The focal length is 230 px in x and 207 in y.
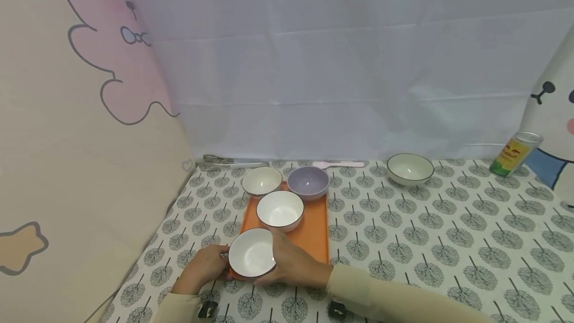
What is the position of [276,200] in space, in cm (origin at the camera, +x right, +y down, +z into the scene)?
(-2.8, 11.2, 58.6)

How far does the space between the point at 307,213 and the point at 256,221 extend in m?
0.133

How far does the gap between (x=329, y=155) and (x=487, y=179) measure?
0.418 m

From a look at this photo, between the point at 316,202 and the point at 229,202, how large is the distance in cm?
24.9

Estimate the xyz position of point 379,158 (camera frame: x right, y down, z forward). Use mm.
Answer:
(287, -10, 713)

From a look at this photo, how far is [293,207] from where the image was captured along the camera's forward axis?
0.591 metres

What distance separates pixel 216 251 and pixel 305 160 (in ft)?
1.350

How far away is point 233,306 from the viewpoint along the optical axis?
45.3cm

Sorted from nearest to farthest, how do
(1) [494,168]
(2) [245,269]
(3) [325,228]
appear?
(2) [245,269], (3) [325,228], (1) [494,168]

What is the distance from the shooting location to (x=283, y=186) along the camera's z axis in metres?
0.637

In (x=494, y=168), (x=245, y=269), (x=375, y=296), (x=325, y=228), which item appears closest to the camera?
(x=375, y=296)

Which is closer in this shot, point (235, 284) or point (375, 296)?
point (375, 296)

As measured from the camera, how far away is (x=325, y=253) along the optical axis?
0.504 metres

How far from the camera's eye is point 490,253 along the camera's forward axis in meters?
0.471

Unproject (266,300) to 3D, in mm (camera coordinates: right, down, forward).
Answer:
(-40, 306, 454)

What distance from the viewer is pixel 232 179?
73.0 centimetres

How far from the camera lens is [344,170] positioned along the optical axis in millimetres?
700

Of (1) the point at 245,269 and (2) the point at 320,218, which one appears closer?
(1) the point at 245,269

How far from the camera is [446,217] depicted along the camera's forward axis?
0.540 metres

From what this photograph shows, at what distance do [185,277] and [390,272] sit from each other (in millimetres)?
392

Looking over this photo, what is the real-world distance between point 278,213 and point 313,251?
13.4 centimetres

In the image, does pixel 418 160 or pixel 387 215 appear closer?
pixel 387 215

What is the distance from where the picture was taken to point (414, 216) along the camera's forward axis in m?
0.554
